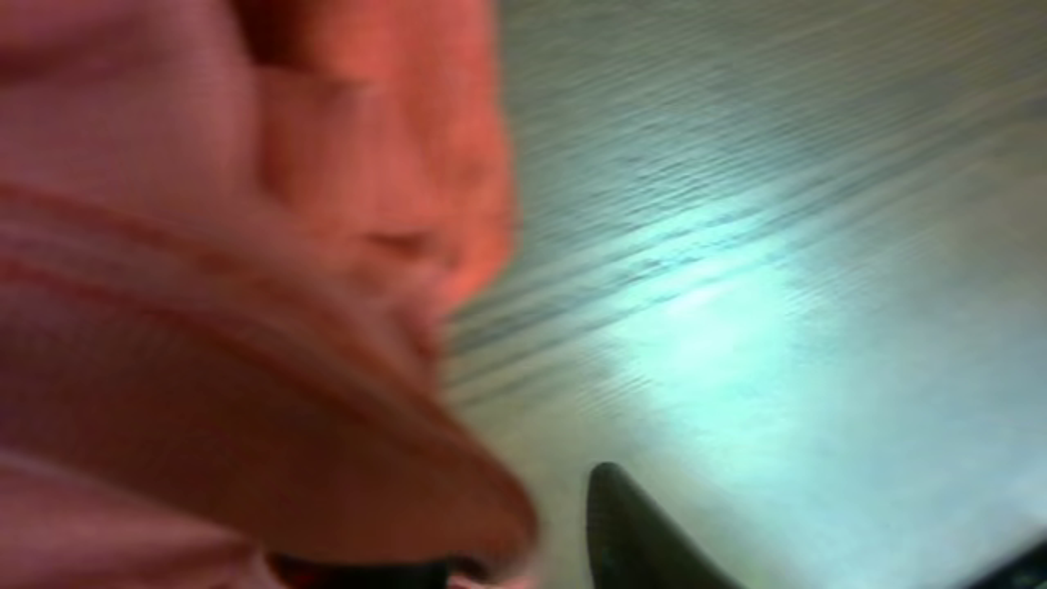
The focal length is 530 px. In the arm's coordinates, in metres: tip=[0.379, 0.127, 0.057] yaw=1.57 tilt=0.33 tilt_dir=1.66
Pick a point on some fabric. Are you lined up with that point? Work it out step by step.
Fabric: pixel (339, 146)
Where the gripper would land: (447, 334)
Gap right in the picture ≈ -0.023 m
Gap up in the picture ≈ 0.054 m
Picture right, in the arm's axes = (cos(yaw), sin(yaw)) = (cos(1.57), sin(1.57)) = (0.001, 1.000)
Picture up, in the arm's axes = (-sin(yaw), cos(yaw)) = (-1.000, 0.001)
Move = gap right × picture right + gap up × picture up = -0.023 × (0.001, 1.000) + 0.054 × (-1.000, 0.001) = (-0.054, -0.023) m
Target = tip + move = (0.379, 0.127) + (-0.054, -0.023) = (0.325, 0.104) m
Length of the move = √((-0.054)² + (-0.023)²) = 0.059 m
Lined up (within 0.02 m)? 0.059 ≥ 0.02, so no
